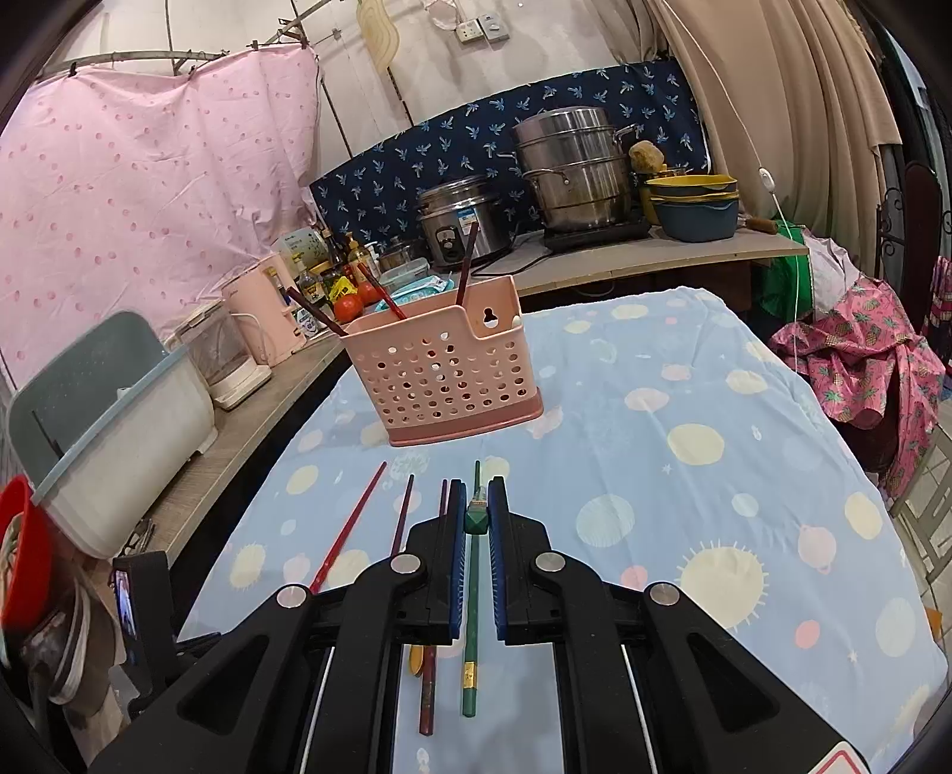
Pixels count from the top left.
Prompt: Would the blue spotted cloth at (679, 455) be cut away before the middle if you cropped the photo bit by bit from its right side?
Response: yes

Prompt: Trimming one side off the image so that the part of the blue spotted cloth at (679, 455) is cut out, which side goes, the left or right?
Response: right

